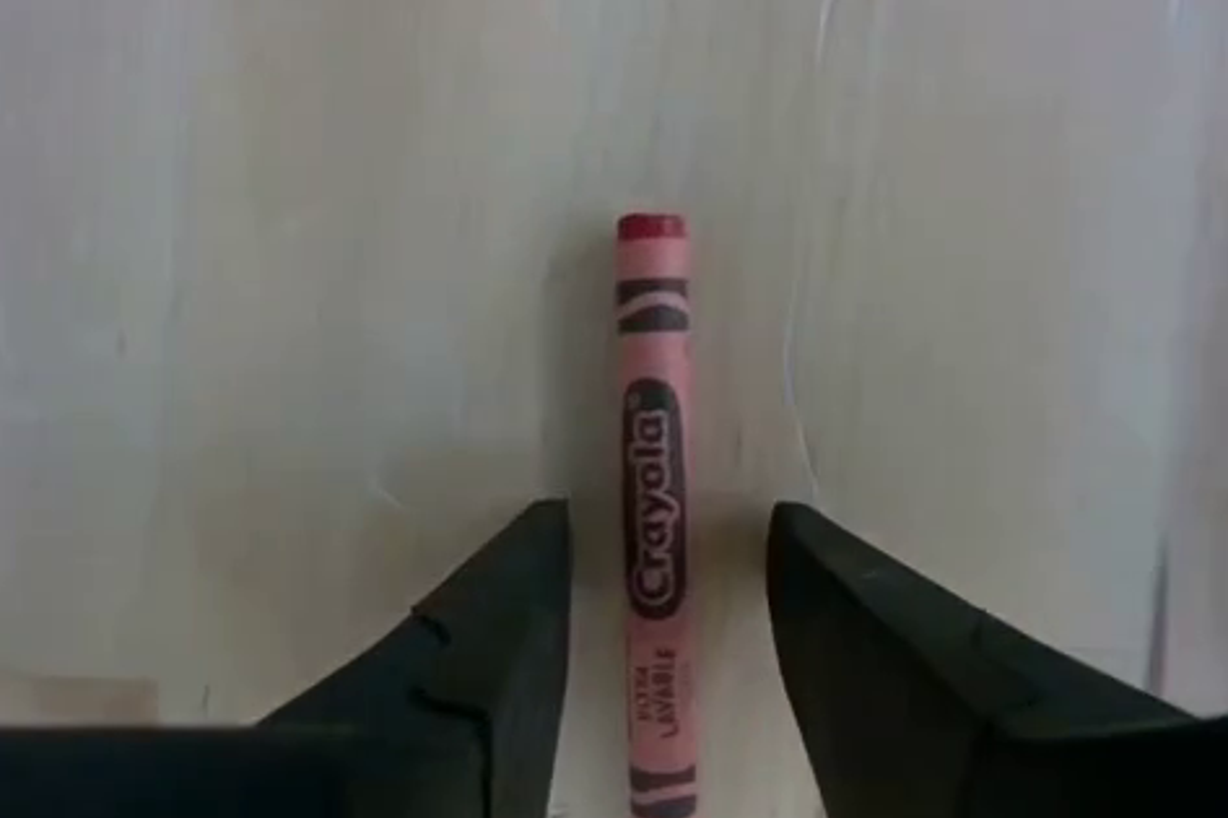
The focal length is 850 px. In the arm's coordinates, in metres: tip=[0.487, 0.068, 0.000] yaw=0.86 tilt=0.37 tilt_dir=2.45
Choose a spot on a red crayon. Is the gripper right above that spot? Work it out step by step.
Red crayon: at (647, 468)
Spot straight below the gripper: (683, 554)
Error right in the picture ≈ -0.005 m
Error up in the picture ≈ 0.012 m
Picture right, in the arm's axes = (cos(yaw), sin(yaw)) = (cos(0.86), sin(0.86)) = (0.652, 0.758)
Picture up, in the arm's axes = (-sin(yaw), cos(yaw)) = (-0.758, 0.652)
Move = error right * picture right + error up * picture up = -0.005 * (0.652, 0.758) + 0.012 * (-0.758, 0.652) = (-0.012, 0.004) m
Target = tip + move = (0.487, 0.068) + (-0.012, 0.004) = (0.475, 0.072) m
Length of the move = sqrt((-0.012)^2 + 0.004^2) = 0.013 m
Lined up (within 0.02 m)? 0.013 < 0.02, so yes
